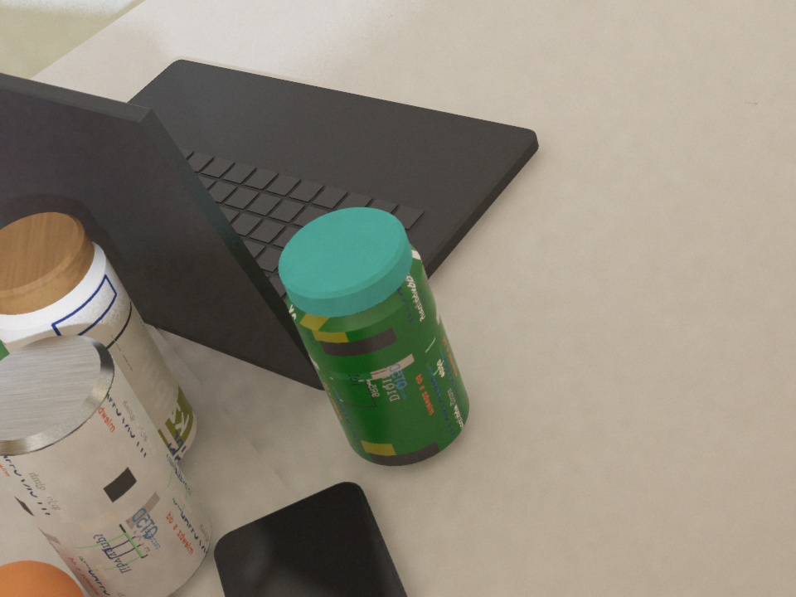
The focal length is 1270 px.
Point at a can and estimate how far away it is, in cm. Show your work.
Location: (96, 471)
Edge pixels: (27, 512), (157, 433)
Apparent size = sqrt((157 - 27)**2 + (512 - 433)**2) = 152 px
Real size ~ 6.4 cm
Depth = focal length * real size / apparent size = 1270 * 6.4 / 152 = 53.5 cm
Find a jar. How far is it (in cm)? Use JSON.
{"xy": [375, 335], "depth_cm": 54.5}
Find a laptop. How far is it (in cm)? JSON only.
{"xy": [255, 178], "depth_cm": 78.9}
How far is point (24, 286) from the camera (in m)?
0.552
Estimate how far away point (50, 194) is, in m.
0.640
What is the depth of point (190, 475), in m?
0.640
